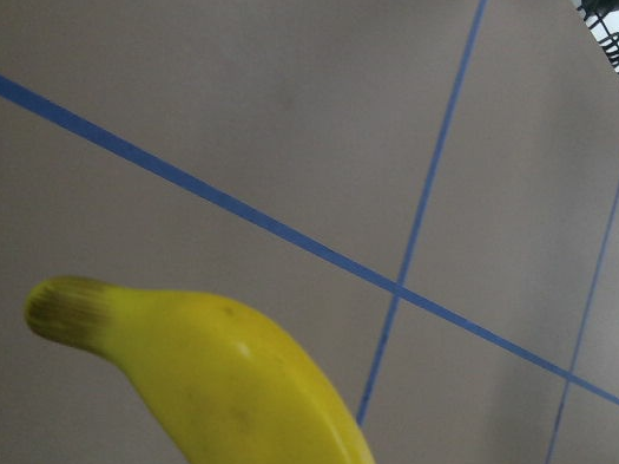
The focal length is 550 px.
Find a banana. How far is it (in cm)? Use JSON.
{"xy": [274, 445], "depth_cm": 12.7}
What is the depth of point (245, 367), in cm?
13.3
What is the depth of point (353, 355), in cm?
47.7
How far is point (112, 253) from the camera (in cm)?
33.5
